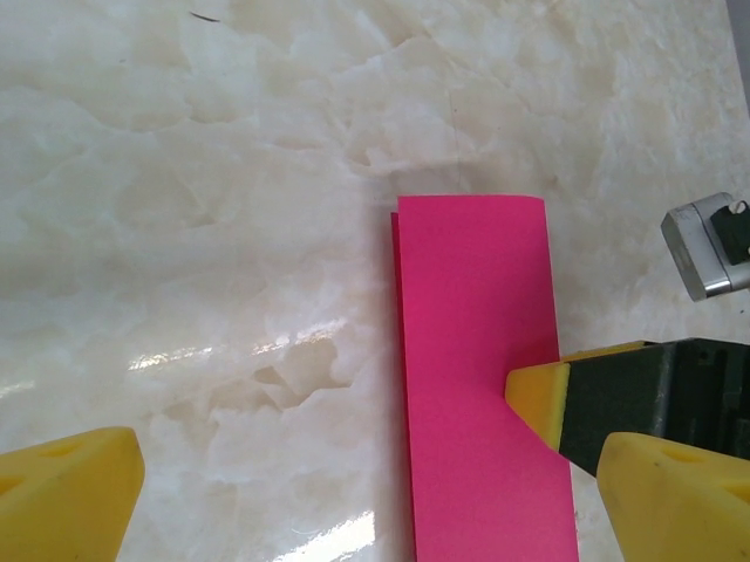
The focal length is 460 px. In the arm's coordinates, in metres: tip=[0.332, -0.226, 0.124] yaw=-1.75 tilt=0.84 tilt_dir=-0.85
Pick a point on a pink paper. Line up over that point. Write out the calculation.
Pink paper: at (490, 488)
Where the gripper would land: (214, 407)
Gap right in the picture ≈ 0.121 m
Gap up in the picture ≈ -0.041 m
Picture right, in the arm's axes = (cos(yaw), sin(yaw)) = (cos(-1.75), sin(-1.75)) = (-0.178, -0.984)
Picture up, in the arm's axes = (-sin(yaw), cos(yaw)) = (0.984, -0.178)
Move = gap right * picture right + gap up * picture up = 0.121 * (-0.178, -0.984) + (-0.041) * (0.984, -0.178) = (-0.062, -0.112) m
Target = tip + move = (0.332, -0.226) + (-0.062, -0.112) = (0.270, -0.338) m
Distance to move = sqrt((-0.062)^2 + (-0.112)^2) = 0.128 m
Lined up already (within 0.02 m)? 0.128 >= 0.02, so no
